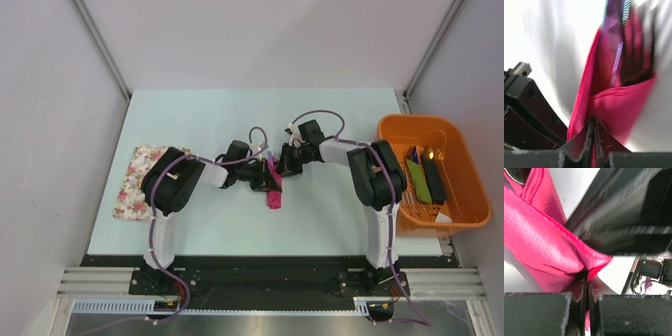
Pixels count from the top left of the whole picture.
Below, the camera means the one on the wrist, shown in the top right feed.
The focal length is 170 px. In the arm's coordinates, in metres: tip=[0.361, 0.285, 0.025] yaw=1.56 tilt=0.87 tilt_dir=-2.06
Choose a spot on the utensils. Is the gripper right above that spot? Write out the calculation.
Utensils: at (617, 59)
Going straight down, the gripper lands at: (599, 118)
Gap right in the image ≈ 0.022 m
Gap up in the image ≈ 0.060 m
Image right, in the arm's axes = (cos(yaw), sin(yaw)) = (cos(1.56), sin(1.56)) = (0.011, 1.000)
Image up, in the arm's axes = (-sin(yaw), cos(yaw)) = (-1.000, 0.011)
Move = gap right × image right + gap up × image up = 0.022 × (0.011, 1.000) + 0.060 × (-1.000, 0.011) = (-0.060, 0.023) m
Goal = tip + move = (0.361, 0.285) + (-0.060, 0.023) = (0.301, 0.308) m
Distance to move = √((-0.060)² + 0.023²) = 0.064 m
Lined up (within 0.02 m)? 0.064 ≥ 0.02, so no
